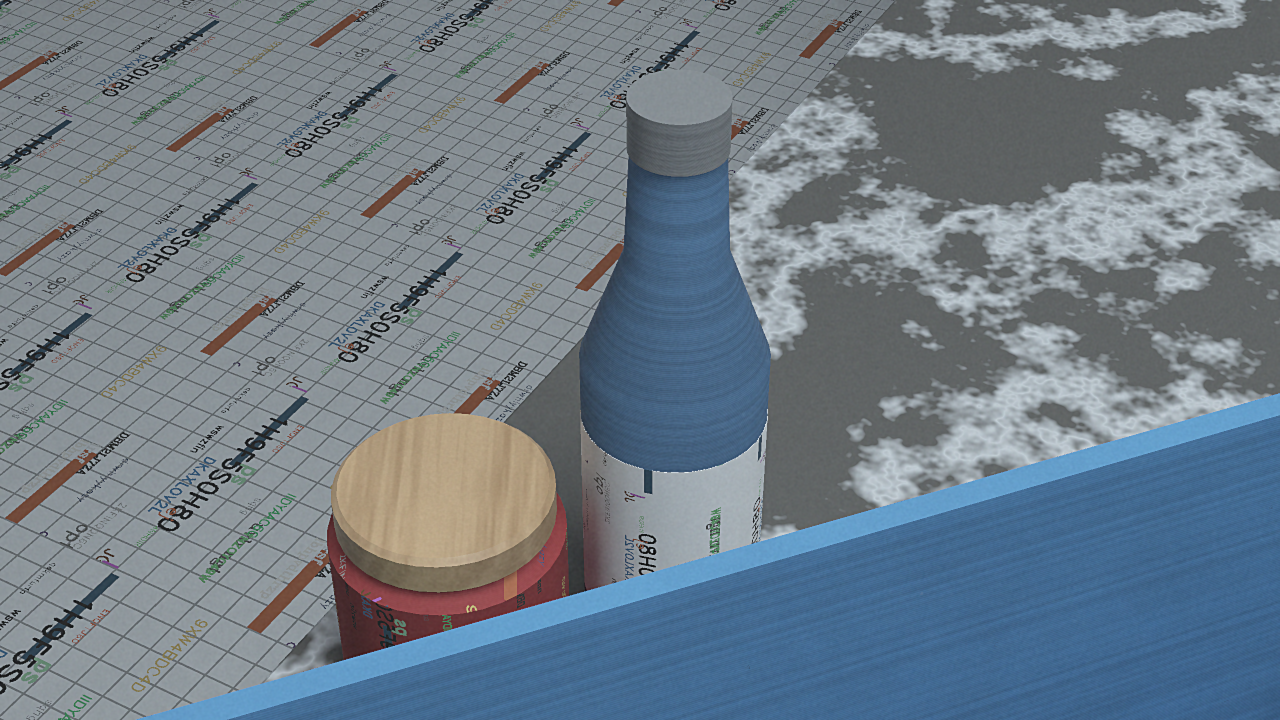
depth of the jar at (442, 530) = 590 millimetres
Distance (the jar at (442, 530), the surface at (682, 300)) = 109 millimetres
Distance (the bottle at (673, 352), the surface at (859, 568)) = 156 millimetres
